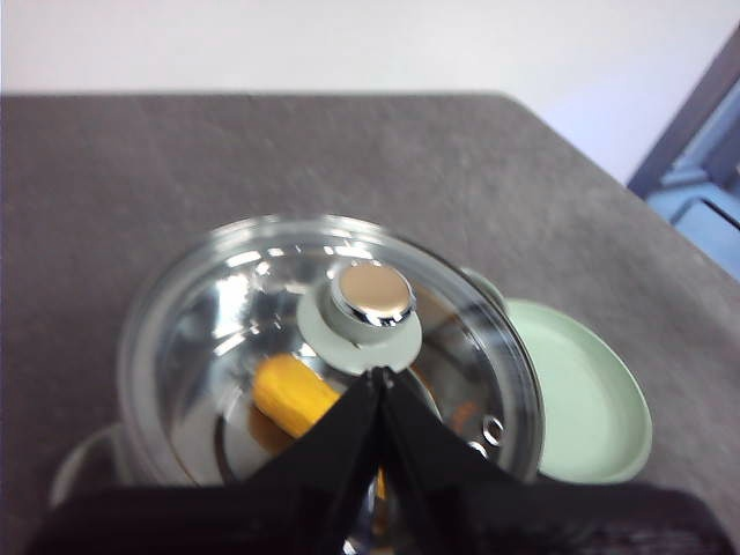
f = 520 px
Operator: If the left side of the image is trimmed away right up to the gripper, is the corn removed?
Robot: Yes
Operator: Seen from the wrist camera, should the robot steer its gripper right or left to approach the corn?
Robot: Left
